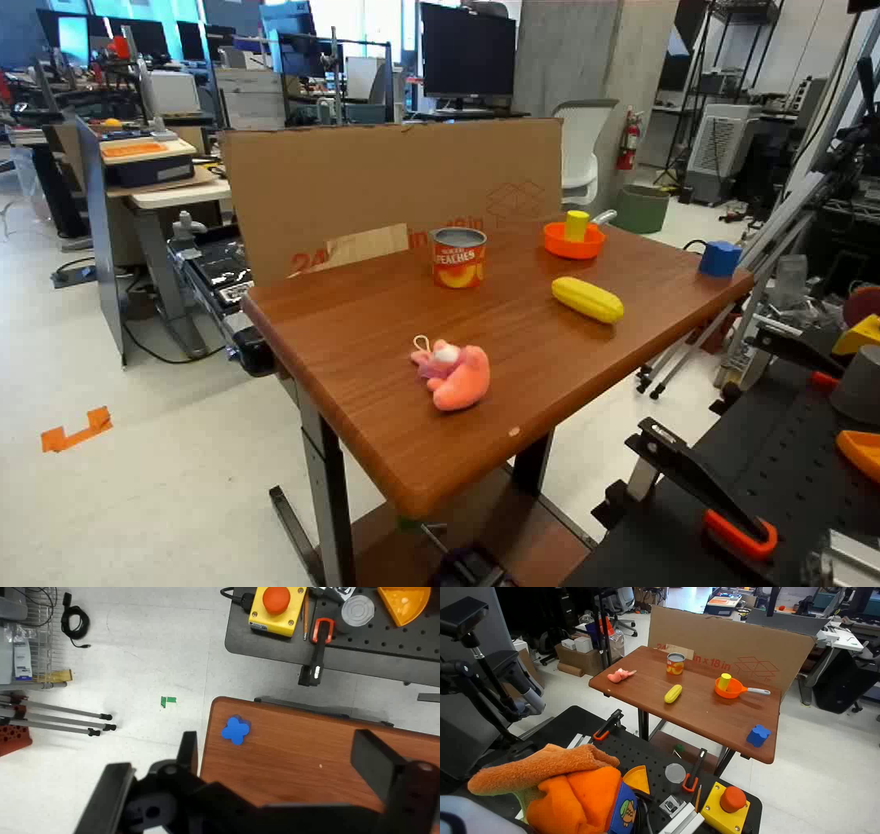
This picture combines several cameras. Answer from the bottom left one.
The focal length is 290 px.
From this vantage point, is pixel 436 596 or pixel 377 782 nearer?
pixel 377 782

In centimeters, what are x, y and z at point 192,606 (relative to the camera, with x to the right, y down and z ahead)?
(-11.8, -45.1, 123.0)

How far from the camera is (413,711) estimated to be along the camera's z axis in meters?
1.086

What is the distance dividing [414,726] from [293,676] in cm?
50.0

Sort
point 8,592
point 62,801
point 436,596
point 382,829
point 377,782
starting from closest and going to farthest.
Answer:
1. point 382,829
2. point 377,782
3. point 436,596
4. point 8,592
5. point 62,801

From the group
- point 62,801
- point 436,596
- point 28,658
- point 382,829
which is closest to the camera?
point 382,829

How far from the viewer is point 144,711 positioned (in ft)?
4.396

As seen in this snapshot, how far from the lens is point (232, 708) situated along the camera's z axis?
478 mm

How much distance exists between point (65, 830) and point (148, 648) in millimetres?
1040

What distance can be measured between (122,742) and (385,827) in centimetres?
141.0

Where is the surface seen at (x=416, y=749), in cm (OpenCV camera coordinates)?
(29.8, 5.9, 42.8)

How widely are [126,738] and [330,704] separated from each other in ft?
3.066

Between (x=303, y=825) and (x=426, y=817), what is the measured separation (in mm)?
35

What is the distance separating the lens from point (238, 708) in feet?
1.560

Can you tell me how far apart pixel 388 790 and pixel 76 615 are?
4.878ft

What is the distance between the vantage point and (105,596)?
130.5 cm

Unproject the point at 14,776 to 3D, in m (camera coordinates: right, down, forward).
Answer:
(-1.086, 0.351, 1.530)

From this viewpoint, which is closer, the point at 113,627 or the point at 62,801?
the point at 113,627

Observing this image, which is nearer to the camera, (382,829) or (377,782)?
(382,829)

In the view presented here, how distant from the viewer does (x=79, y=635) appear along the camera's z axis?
134.0cm

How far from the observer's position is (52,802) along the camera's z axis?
1498 millimetres

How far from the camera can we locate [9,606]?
113.0cm

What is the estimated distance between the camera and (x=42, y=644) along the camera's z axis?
4.211ft
